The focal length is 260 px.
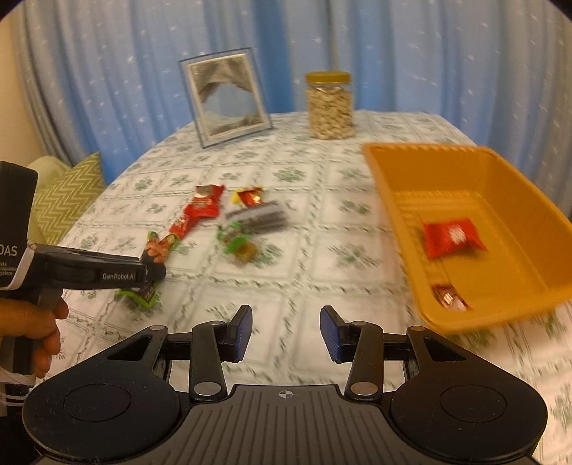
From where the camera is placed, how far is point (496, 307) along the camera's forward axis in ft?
0.405

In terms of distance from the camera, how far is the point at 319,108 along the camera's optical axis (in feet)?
1.564

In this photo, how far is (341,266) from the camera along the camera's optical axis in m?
0.252

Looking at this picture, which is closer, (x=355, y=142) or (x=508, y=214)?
(x=508, y=214)

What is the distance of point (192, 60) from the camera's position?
0.455 metres

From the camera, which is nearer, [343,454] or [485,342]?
[343,454]

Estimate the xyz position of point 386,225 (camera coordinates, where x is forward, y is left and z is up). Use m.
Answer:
(0.289, -0.115, 0.025)

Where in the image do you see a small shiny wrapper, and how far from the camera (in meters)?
[449,297], 0.187 meters

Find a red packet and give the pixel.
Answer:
(452, 236)

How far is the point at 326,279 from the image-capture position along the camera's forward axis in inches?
9.53

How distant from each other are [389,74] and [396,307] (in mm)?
769

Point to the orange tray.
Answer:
[393, 186]

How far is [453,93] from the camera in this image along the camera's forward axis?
64.1 cm

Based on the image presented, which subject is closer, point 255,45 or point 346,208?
point 346,208

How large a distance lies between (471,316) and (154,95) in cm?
108.9

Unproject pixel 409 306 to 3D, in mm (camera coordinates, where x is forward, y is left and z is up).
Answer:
(205, -105, -49)

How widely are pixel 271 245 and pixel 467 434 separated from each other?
10.30 inches

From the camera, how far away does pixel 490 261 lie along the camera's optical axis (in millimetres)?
225

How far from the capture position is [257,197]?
13.13 inches

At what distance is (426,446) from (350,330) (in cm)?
5.9
